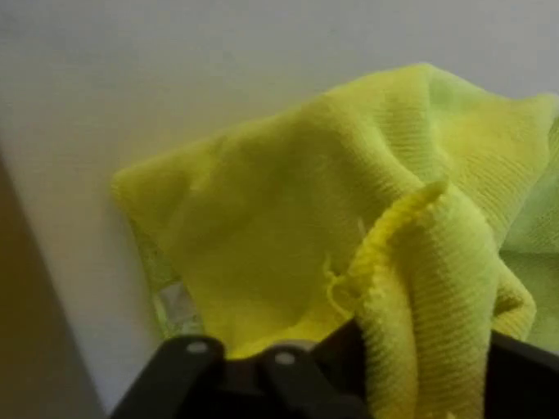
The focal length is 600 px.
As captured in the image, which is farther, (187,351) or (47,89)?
(47,89)

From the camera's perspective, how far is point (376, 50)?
0.260 meters

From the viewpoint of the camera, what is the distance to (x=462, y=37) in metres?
0.252

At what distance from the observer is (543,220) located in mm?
247

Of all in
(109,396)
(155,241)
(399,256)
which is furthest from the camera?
(109,396)

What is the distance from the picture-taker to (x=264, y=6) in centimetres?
26.3

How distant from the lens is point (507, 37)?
249 mm

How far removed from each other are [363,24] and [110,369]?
22.8cm

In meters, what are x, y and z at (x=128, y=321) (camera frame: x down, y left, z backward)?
(0.061, 0.082, -0.326)

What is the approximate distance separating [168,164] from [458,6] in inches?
5.56

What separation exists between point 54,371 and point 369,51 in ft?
0.742

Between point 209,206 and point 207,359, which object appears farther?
point 209,206

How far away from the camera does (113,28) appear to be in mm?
278

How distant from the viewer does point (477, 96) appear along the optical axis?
241mm

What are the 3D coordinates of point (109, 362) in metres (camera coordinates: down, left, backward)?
(0.087, 0.096, -0.336)

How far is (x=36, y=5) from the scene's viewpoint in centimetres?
28.2

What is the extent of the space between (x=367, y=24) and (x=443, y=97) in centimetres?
5.1

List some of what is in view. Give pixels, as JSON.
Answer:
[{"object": "cloth", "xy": [289, 232]}]
